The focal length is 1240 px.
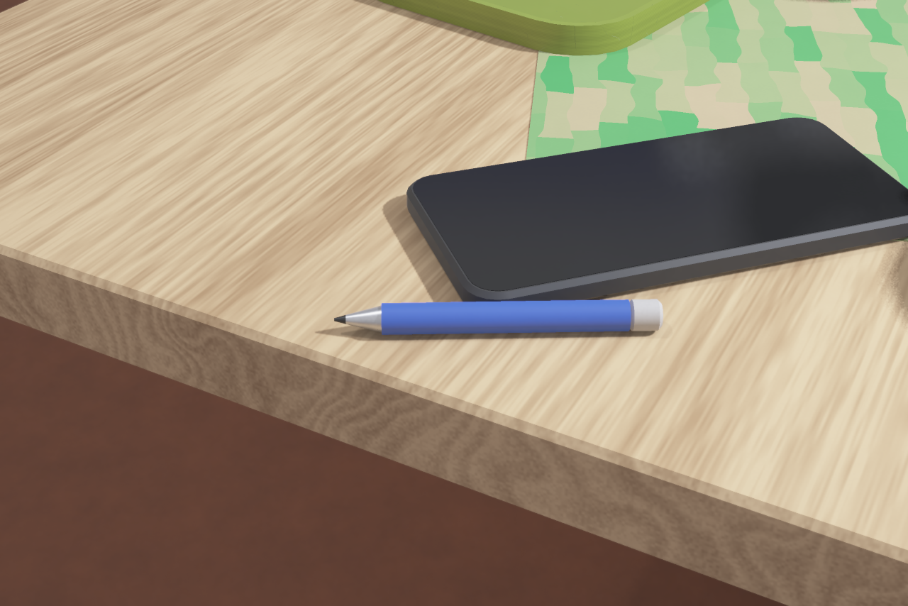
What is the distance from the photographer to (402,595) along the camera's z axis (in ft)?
4.159

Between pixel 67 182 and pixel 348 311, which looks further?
pixel 67 182

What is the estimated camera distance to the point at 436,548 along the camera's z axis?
1323mm

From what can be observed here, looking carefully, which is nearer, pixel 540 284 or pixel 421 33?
pixel 540 284

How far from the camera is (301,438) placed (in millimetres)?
1470

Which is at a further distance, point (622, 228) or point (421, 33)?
point (421, 33)

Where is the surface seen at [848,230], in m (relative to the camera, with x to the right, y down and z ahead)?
(0.118, -0.022, 0.371)

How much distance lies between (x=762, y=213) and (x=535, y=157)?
0.084 metres

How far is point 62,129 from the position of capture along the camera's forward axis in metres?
0.443

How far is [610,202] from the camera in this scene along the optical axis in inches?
15.07

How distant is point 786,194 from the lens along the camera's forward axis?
1.271 feet

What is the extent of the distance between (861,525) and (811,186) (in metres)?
0.143

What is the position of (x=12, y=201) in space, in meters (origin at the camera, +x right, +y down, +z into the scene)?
(-0.143, -0.033, 0.400)

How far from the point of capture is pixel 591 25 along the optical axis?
490 millimetres

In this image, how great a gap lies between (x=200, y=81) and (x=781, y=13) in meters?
0.249

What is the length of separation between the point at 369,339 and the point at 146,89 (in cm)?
18.6

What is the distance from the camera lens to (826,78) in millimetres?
479

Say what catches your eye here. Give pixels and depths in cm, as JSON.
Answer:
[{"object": "pen", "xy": [509, 316], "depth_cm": 33.5}]
